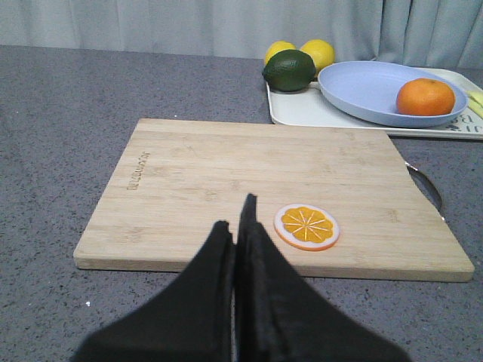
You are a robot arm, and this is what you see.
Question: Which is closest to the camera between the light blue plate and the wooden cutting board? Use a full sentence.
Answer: Out of the light blue plate and the wooden cutting board, closest to the camera is the wooden cutting board.

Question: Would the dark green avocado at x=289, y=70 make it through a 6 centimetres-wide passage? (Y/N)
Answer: N

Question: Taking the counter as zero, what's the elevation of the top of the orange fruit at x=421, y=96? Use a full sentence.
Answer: Measured up from the counter, the highest point of the orange fruit at x=421, y=96 is at 6.3 centimetres.

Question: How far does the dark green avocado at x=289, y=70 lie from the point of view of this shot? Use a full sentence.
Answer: Relative to the camera, the dark green avocado at x=289, y=70 sits at a depth of 58.9 centimetres.

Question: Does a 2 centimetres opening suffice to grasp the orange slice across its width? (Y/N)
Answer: N

